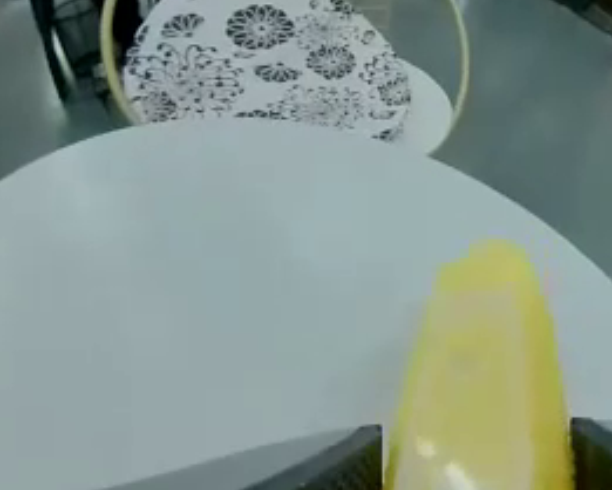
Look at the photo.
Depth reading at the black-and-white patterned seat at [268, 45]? About 21.4 inches.
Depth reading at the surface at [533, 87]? About 61.7 inches.
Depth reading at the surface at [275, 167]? About 8.2 inches.
